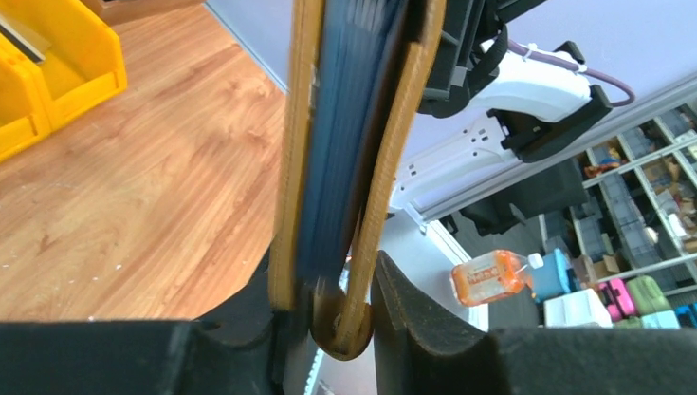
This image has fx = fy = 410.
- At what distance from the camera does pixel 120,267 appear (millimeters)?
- ~439 millimeters
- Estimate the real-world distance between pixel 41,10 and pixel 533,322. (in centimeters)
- ~386.4 centimeters
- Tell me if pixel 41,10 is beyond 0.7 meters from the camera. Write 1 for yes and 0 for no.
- 0
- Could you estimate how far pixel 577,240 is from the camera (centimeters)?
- ~454.8 centimeters
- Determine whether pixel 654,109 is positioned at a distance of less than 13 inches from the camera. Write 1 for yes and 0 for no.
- 0
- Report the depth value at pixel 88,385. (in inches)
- ~1.2 inches
